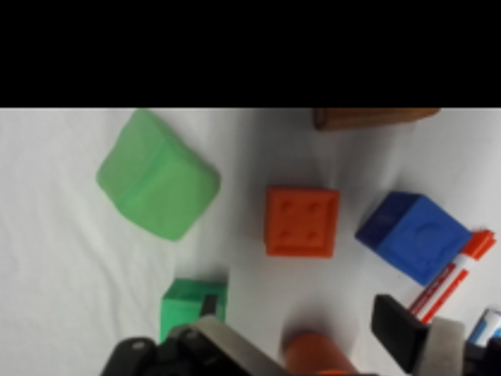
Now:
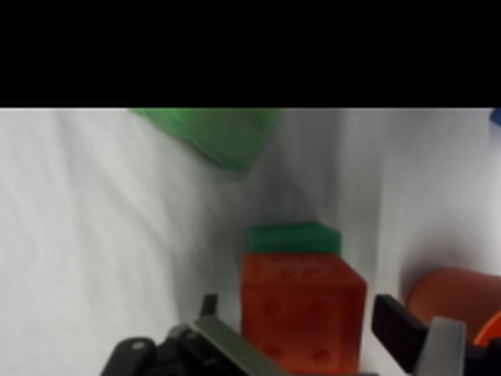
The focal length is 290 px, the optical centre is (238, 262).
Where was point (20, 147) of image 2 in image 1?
[19, 194]
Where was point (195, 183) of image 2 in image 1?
[142, 241]
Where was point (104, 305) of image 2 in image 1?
[64, 313]
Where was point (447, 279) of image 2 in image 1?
[307, 341]
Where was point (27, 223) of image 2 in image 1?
[16, 247]
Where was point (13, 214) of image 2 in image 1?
[6, 239]
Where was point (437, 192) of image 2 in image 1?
[314, 279]
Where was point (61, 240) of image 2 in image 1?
[39, 263]
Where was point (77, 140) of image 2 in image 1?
[62, 197]
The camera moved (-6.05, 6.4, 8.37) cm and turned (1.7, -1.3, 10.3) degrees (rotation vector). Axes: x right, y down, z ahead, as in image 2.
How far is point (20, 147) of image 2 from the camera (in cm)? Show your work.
Match in image 1: (19, 194)
Lens distortion: small
Without the rotation = (19, 194) rotated by (-1.7, 1.3, -10.3) degrees = (22, 243)
Parallax in y = 243 - 147 = 96 px
Pixels from centre = 243 - 262 = -19 px
Depth = (focal length * move down - pixels from centre * move ahead) / parallax = (290 * 6.4 - (-19) * 8.37) / 96 = (1856 - (-159.03)) / 96 = 2015.03 / 96 = 21.0 cm
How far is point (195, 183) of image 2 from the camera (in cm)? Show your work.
Match in image 1: (142, 241)
Lens distortion: small
Without the rotation = (142, 241) rotated by (-1.7, 1.3, -10.3) degrees = (148, 266)
Parallax in y = 266 - 183 = 83 px
Pixels from centre = 266 - 262 = 4 px
Depth = (focal length * move down - pixels from centre * move ahead) / parallax = (290 * 6.4 - 4 * 8.37) / 83 = (1856 - 33.48) / 83 = 1822.52 / 83 = 22.0 cm
